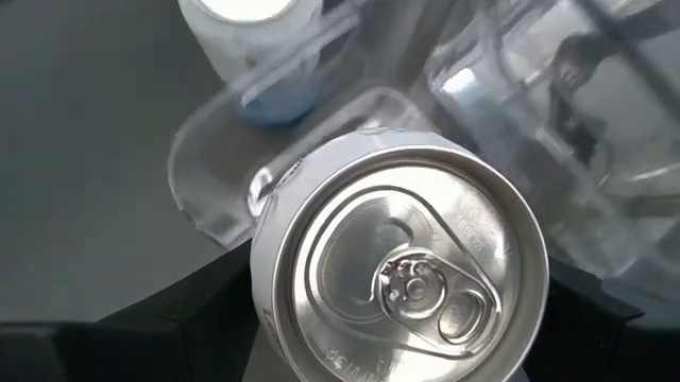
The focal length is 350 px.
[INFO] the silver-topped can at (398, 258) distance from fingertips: 4.0 centimeters
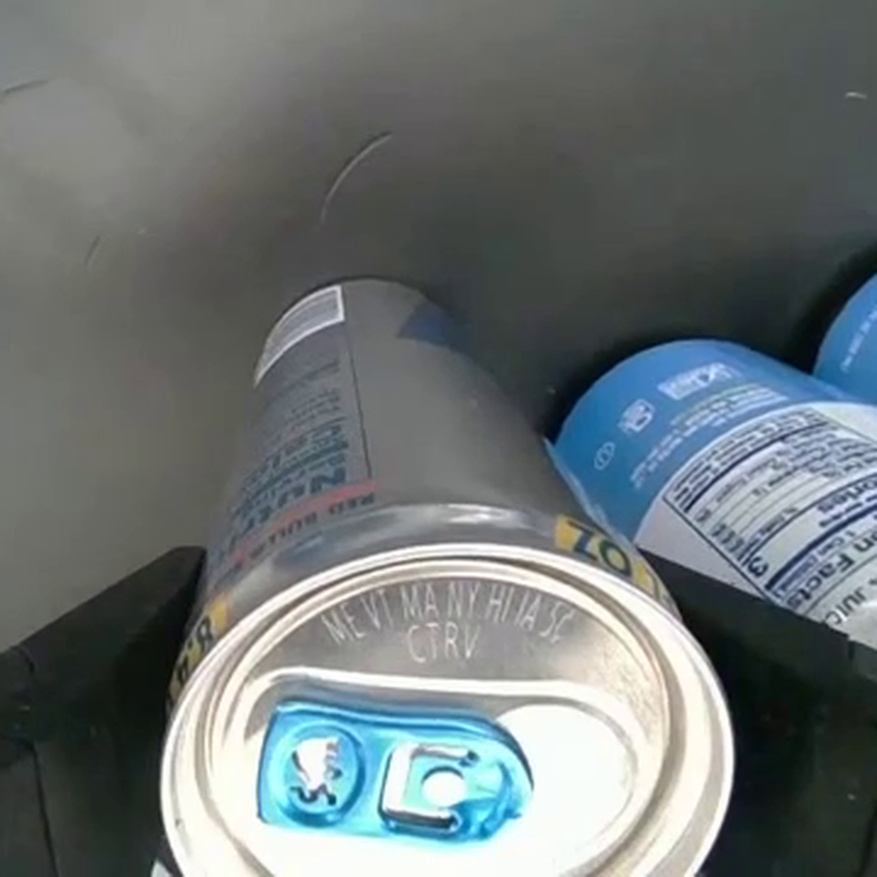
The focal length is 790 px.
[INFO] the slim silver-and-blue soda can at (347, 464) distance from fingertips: 3.5 centimeters
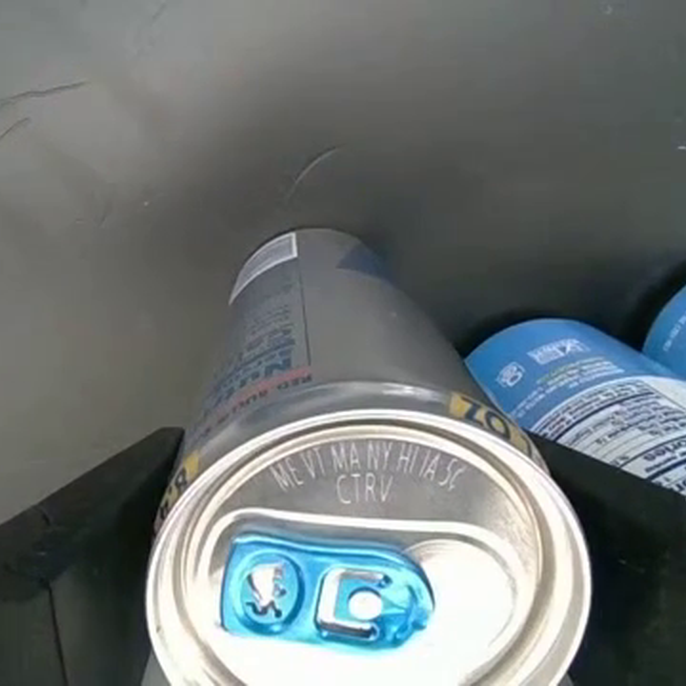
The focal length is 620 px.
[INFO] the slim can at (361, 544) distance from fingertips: 4.1 centimeters
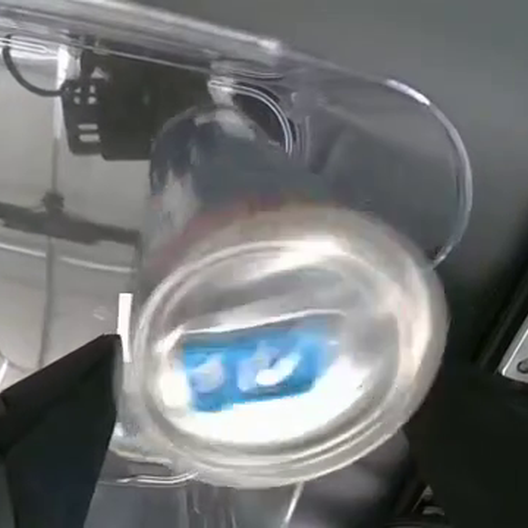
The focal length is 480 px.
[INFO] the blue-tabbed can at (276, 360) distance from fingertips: 1.9 centimeters
